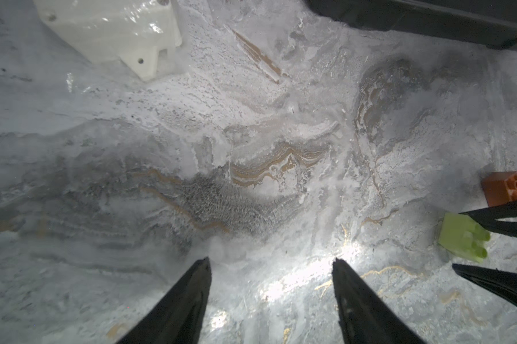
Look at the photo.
Along the gripper's pointing direction, the orange brick at pixel (501,189) lies ahead of the fingertips by 4.4 in.
For the fingers to line up with the orange brick at pixel (501,189), the hand should shift 9.8 in right.
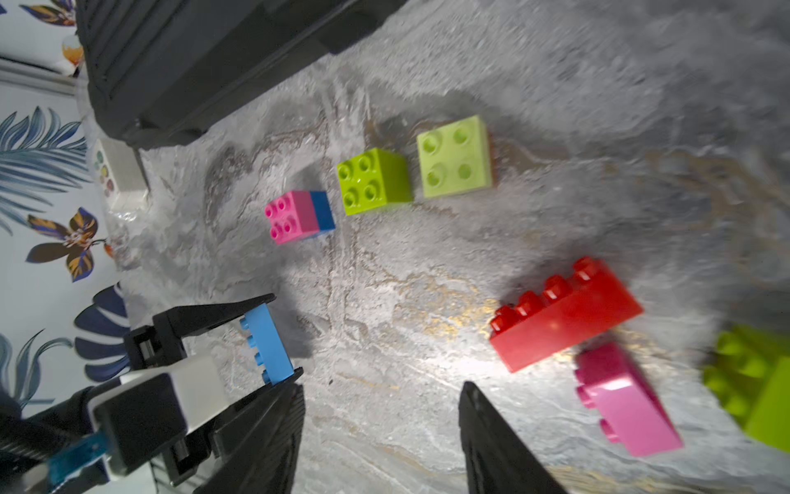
Along the gripper's pointing direction, the pink brick at pixel (628,406) lies ahead of the fingertips by 0.6 in.
For the fingers to line up with the long red brick at pixel (564,314), the hand should shift 3.2 in right.
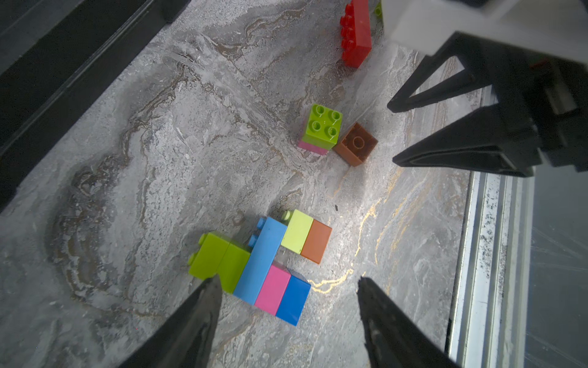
Along the gripper's pointing direction, the lego assembly at pixel (264,265) lies ahead of the fingertips by 2.2 in.
For the fingers to line up with the lego assembly at pixel (264,265), the hand should shift 0.8 in left.
